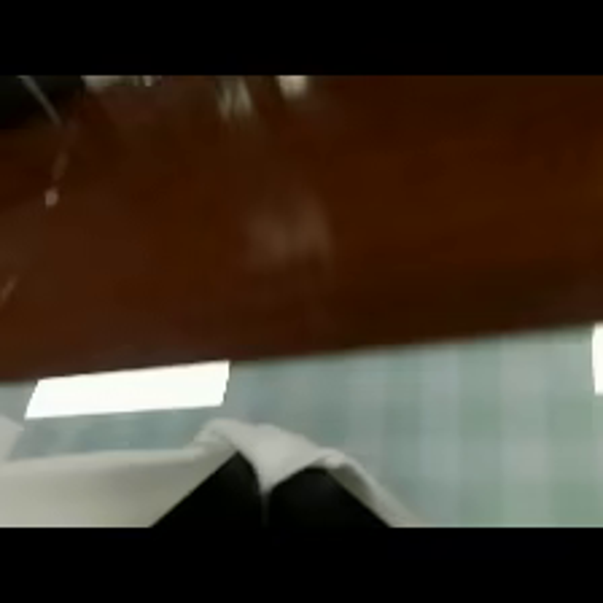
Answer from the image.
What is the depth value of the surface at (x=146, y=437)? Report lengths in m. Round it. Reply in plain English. Depth: 0.74m.
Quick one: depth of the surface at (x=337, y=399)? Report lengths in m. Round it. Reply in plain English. Maybe 0.67m.
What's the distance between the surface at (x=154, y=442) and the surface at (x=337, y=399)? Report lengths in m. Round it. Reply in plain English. About 0.23m apart.
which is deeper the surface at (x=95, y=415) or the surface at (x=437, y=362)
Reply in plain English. It's the surface at (x=95, y=415).
